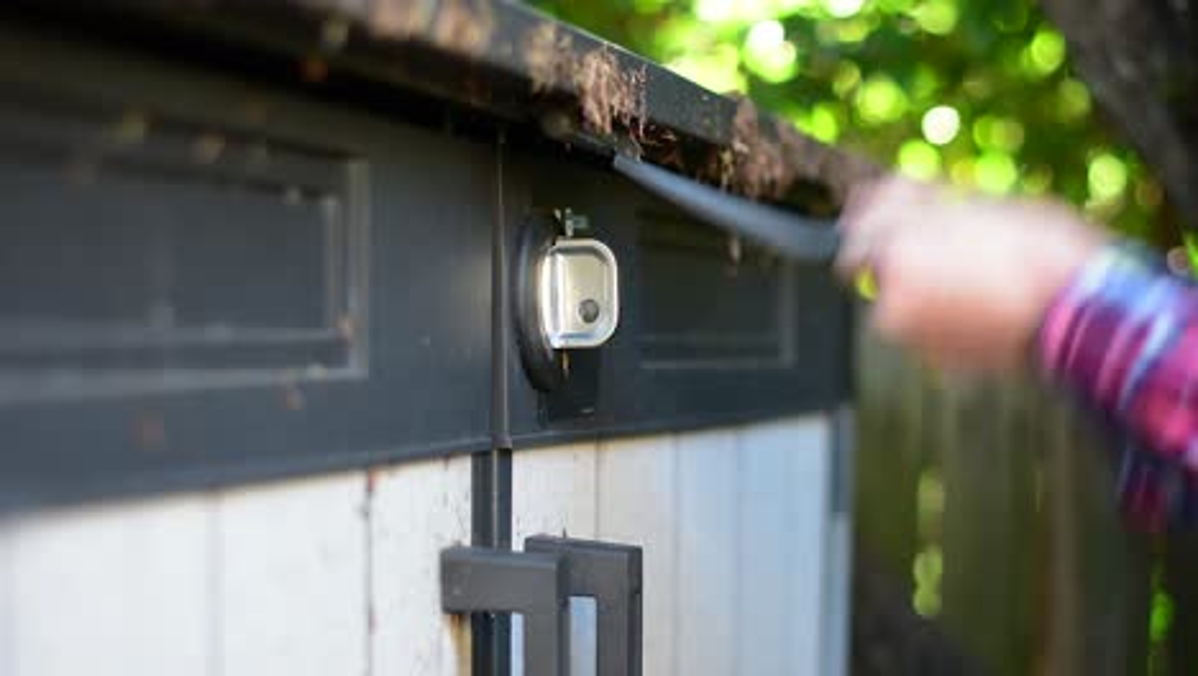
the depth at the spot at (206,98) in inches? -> 35.5
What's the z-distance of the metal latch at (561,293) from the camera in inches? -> 45.3
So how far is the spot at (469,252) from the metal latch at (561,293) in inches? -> 2.9
